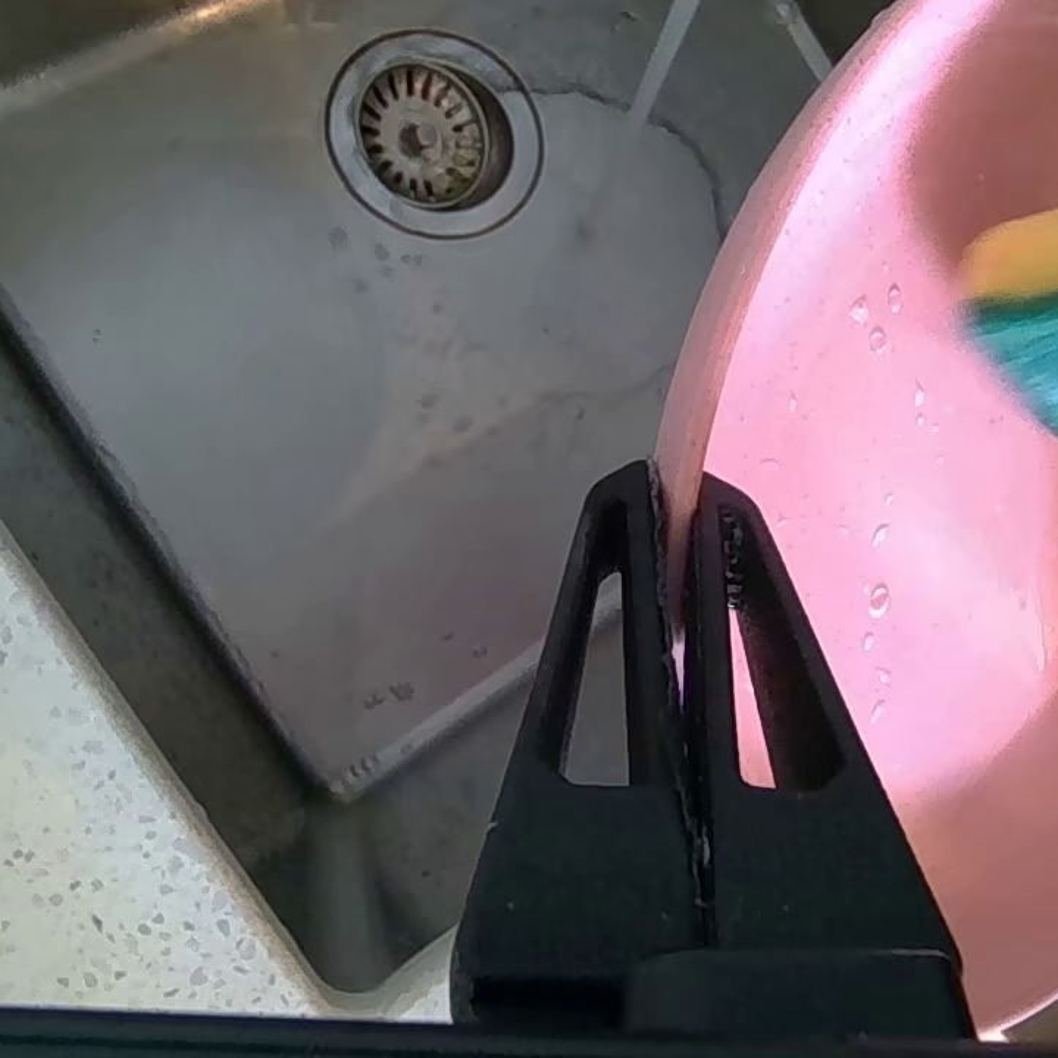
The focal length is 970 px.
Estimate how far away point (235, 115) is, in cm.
50.6
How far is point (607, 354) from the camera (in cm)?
54.7
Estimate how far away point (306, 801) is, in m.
0.45
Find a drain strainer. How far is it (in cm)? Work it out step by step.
Position in the image: (435, 141)
Edge pixels: (328, 134), (540, 134)
Apparent size = 540 - 328 = 212 px
Physical size ~ 11.8 cm
Distance = focal length * physical size / apparent size = 970 * 11.8 / 212 = 54.0 cm
